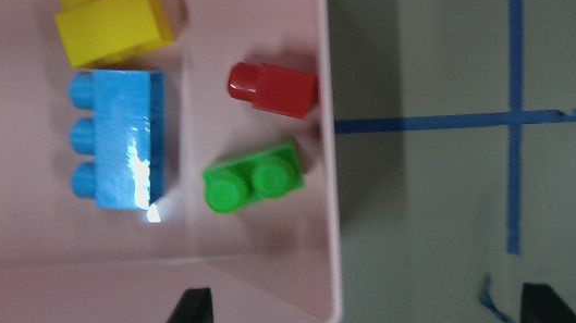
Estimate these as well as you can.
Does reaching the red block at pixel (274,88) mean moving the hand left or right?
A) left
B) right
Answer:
A
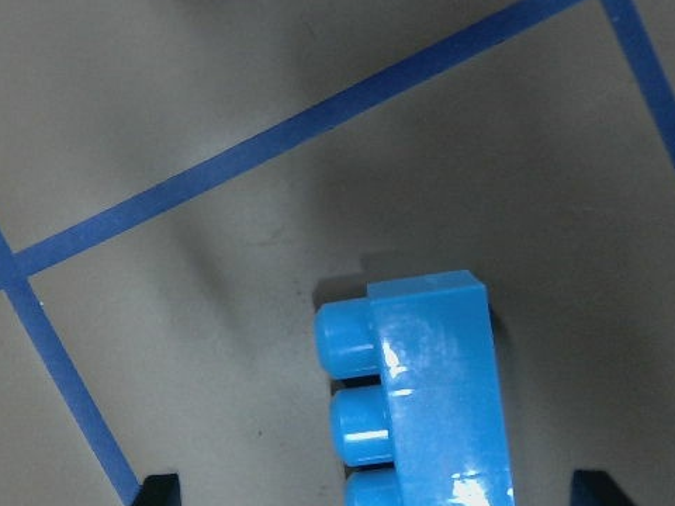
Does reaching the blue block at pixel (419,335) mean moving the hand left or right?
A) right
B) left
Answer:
A
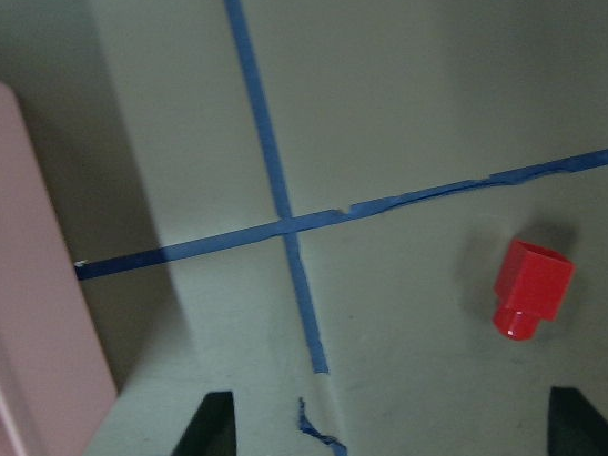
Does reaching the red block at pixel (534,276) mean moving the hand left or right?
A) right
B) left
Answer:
A
